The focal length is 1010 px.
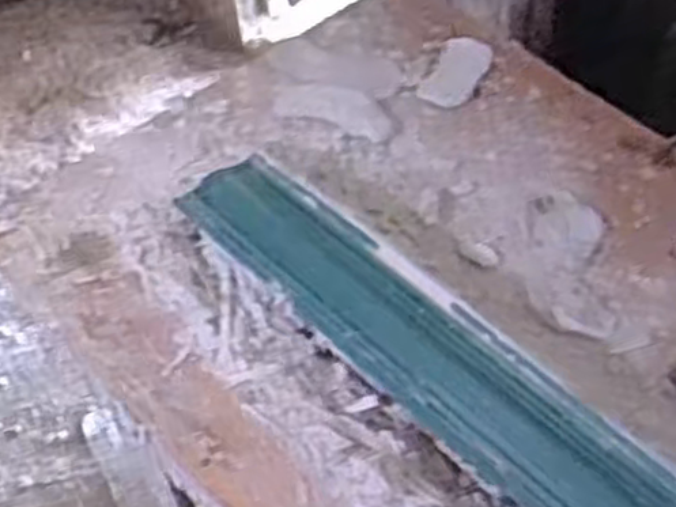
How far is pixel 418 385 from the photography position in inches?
32.38

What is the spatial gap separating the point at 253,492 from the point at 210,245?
246mm

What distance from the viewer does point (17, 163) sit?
2264 mm

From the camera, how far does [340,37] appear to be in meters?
1.181

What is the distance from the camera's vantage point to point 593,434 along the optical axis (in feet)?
2.551

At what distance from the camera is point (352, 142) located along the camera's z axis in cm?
106.4

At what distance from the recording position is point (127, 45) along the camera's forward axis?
8.133ft

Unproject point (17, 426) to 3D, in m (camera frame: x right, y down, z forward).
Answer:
(-0.598, 0.325, 1.848)

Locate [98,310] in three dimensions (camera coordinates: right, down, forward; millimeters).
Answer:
(-222, 56, 933)

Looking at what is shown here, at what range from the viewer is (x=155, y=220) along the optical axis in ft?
3.211

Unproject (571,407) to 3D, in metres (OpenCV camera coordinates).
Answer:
(0.185, 0.124, 0.794)

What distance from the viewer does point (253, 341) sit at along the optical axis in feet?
2.921

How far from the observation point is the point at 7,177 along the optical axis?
222.9 cm
